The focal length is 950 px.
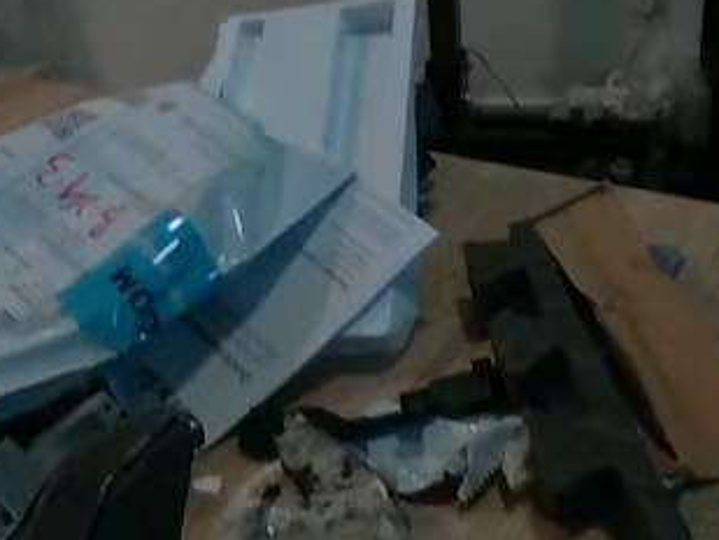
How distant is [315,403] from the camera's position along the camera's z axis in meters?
0.367

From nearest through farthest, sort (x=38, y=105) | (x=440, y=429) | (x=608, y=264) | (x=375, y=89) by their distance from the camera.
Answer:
(x=440, y=429) < (x=608, y=264) < (x=375, y=89) < (x=38, y=105)

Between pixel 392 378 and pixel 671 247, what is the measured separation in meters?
0.148

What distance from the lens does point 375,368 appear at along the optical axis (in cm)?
38.0

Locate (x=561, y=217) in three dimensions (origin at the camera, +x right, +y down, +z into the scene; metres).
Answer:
(0.088, -0.023, 0.409)

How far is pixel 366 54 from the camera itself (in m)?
0.453

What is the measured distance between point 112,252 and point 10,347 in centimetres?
5.2

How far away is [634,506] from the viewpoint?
27.9cm

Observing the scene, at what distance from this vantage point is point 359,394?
368 millimetres

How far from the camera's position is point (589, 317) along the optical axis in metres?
0.364

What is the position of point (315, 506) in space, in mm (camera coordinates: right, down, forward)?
(-14, 75, 302)

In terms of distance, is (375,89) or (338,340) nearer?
(338,340)

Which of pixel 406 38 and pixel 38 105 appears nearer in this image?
pixel 406 38

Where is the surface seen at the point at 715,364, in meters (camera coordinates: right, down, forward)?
(0.128, 0.034, 0.335)

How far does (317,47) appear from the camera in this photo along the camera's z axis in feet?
1.521

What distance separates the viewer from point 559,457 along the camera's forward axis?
0.980ft

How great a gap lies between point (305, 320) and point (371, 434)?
0.060 metres

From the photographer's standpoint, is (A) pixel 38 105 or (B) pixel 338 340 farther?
(A) pixel 38 105

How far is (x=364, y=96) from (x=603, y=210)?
0.399 ft

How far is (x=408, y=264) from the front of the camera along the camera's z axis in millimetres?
382

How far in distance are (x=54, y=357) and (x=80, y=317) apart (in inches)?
0.66

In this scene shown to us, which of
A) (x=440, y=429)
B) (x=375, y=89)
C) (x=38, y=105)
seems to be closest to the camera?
(x=440, y=429)

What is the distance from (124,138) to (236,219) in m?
0.068
